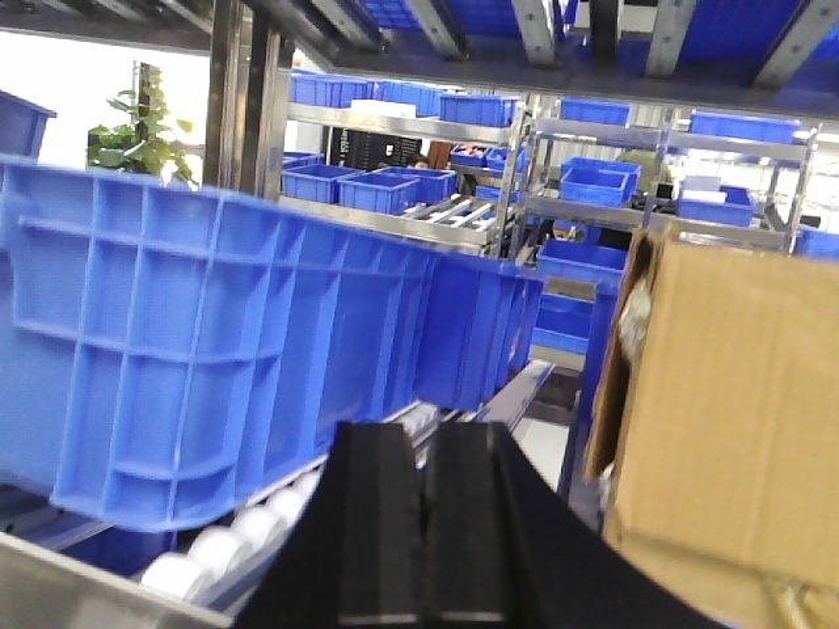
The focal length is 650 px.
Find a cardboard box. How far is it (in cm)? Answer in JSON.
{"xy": [717, 429], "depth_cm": 33.0}
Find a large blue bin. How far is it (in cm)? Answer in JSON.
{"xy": [193, 334], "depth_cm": 30.2}
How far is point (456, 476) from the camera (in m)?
0.10
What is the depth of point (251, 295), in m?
0.33
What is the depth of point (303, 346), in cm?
40.0
